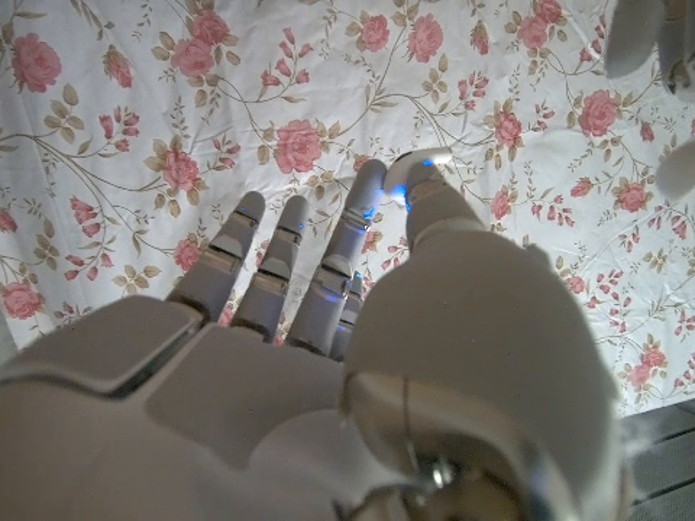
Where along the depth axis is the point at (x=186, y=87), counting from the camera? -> The z-distance from the camera to the point at (x=186, y=87) is 49.1 cm.
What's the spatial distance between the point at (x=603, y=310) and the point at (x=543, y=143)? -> The real-world distance between the point at (x=603, y=310) and the point at (x=543, y=143) is approximately 36.3 cm.
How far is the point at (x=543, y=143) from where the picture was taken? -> The camera depth at the point at (x=543, y=143) is 64.7 cm.
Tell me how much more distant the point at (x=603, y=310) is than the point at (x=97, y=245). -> Relative to the camera, the point at (x=603, y=310) is deeper than the point at (x=97, y=245) by 24.8 cm.
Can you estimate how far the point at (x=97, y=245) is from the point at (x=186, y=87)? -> The real-world distance between the point at (x=186, y=87) and the point at (x=97, y=245) is approximately 26.5 cm.
